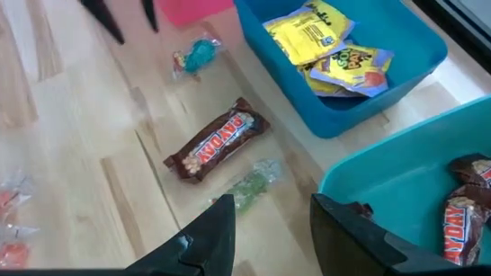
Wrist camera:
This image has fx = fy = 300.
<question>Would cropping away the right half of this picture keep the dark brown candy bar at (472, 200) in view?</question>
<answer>no</answer>
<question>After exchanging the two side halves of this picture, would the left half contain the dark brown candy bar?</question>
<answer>yes</answer>
